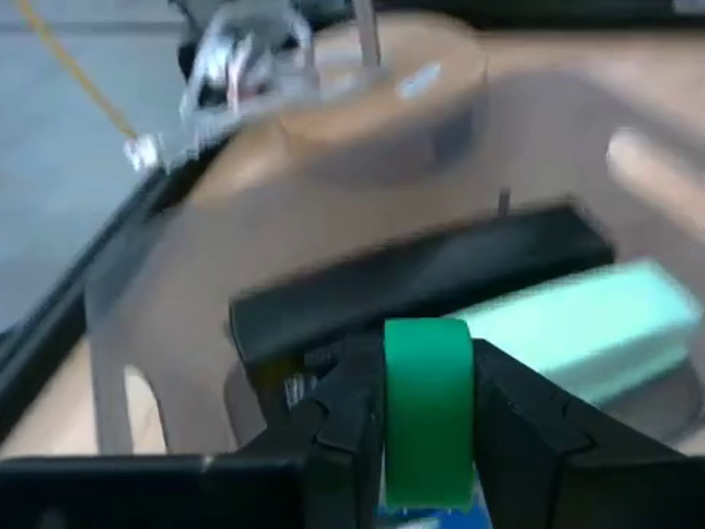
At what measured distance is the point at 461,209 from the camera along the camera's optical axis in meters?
0.250

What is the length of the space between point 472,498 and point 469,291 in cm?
7.8

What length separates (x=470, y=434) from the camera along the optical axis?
0.089 m

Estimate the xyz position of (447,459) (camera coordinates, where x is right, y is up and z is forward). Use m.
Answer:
(0.018, -0.037, 0.088)

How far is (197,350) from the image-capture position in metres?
0.231

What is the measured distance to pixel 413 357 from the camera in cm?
9.1

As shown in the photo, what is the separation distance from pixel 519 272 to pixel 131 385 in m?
0.181

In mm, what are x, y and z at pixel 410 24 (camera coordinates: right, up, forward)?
(39, 162, 319)

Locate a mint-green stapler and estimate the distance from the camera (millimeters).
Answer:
[594, 331], 143 millimeters

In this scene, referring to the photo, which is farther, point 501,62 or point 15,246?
point 15,246

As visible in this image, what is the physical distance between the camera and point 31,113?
7.434ft

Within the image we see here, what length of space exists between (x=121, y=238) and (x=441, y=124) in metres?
0.190

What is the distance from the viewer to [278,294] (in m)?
0.164

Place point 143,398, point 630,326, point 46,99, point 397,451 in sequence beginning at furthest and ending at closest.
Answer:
point 46,99, point 143,398, point 630,326, point 397,451

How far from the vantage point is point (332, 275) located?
0.166m

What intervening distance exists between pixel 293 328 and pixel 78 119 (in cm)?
241.1

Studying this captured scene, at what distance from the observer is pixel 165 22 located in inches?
106.05

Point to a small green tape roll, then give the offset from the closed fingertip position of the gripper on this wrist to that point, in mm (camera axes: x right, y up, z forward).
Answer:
(426, 412), offset (-2, -7, -20)

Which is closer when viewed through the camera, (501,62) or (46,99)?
(501,62)
